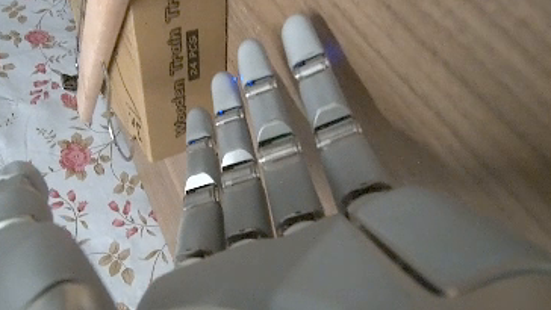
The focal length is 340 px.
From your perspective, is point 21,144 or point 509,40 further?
point 21,144

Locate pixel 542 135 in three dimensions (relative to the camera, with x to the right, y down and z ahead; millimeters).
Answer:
(77, -5, 120)

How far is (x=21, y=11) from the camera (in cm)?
66.8

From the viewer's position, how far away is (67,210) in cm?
50.2

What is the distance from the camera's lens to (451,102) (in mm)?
137

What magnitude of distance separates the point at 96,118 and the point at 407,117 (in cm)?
61.1

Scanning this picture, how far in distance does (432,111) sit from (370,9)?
0.045 metres

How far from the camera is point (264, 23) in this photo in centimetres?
20.0

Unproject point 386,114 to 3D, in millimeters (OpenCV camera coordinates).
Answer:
(45, -16, 157)

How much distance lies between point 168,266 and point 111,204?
141 mm

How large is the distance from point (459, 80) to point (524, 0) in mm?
26

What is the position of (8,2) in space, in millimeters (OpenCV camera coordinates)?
(-611, -326, 665)

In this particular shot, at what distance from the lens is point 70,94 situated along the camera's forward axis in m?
0.611

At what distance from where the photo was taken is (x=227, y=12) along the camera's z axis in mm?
223

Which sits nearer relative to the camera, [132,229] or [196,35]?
[196,35]

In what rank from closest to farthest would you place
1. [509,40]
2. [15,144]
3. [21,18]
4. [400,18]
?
1. [509,40]
2. [400,18]
3. [15,144]
4. [21,18]

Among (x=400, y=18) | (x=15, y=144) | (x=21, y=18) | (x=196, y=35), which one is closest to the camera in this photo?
(x=400, y=18)

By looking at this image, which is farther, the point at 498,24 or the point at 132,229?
the point at 132,229

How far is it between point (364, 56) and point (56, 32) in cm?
76.8

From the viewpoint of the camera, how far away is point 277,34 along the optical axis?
19.4 centimetres

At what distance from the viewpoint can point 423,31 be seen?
137mm

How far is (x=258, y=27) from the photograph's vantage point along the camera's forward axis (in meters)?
0.205

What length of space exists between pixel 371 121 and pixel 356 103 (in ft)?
0.035
